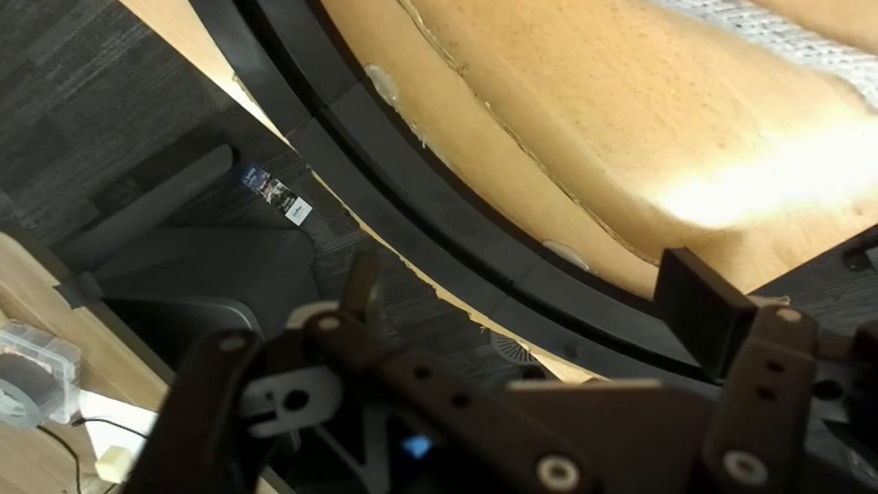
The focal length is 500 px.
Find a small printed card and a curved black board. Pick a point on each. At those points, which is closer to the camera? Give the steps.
Small printed card: at (266, 186), depth ~ 150.7 cm
Curved black board: at (590, 321), depth ~ 34.2 cm
Compare the depths: 34.2 < 150.7
Answer: curved black board
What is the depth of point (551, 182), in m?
0.320
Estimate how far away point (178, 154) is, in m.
1.519
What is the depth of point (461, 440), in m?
0.076
